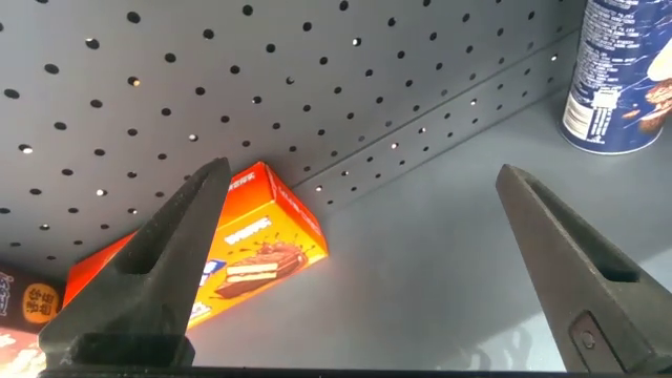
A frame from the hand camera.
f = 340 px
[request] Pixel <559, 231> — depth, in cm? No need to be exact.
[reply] 9
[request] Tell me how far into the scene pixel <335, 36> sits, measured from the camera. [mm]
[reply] 211
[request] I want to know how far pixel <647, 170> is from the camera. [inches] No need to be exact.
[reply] 10
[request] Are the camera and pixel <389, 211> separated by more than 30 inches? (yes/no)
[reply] no
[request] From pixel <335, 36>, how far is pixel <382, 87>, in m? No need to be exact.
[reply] 0.05
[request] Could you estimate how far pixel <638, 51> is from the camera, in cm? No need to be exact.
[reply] 20
